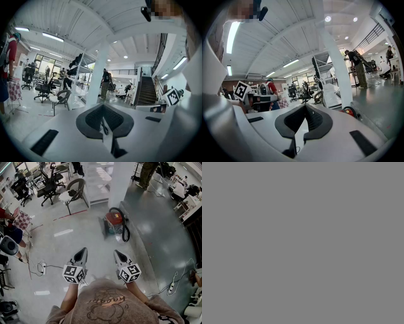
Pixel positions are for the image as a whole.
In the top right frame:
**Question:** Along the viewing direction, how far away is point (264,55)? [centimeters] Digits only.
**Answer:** 178.2

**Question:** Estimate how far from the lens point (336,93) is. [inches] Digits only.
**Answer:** 74.4

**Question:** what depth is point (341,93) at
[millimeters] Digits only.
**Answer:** 1036

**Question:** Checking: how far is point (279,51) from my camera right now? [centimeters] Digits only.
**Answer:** 192.4

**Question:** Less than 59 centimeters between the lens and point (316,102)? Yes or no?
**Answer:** No.

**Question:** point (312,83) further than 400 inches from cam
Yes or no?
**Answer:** No.

